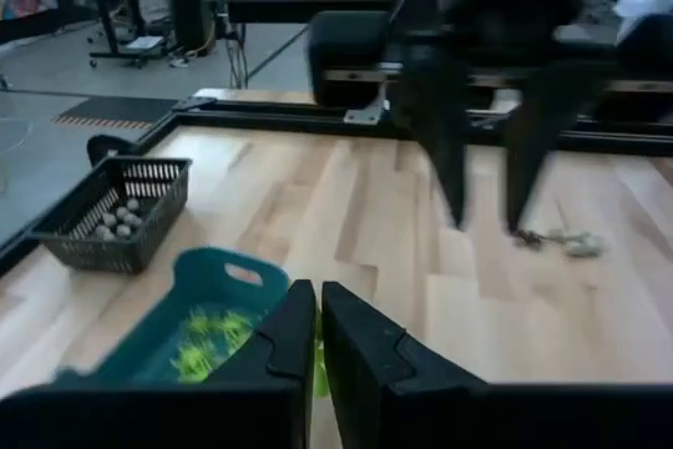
Depth reading at the teal bin at <229, 288>?
Answer:
34 cm
Ignore everything else; how wide is the black basket?
Answer:
16 cm
Please compute the straight-line distance between the teal bin at <229, 288> and the black basket at <146, 180>.
Answer:
22 cm
Depth reading at the black basket?
Answer:
48 cm
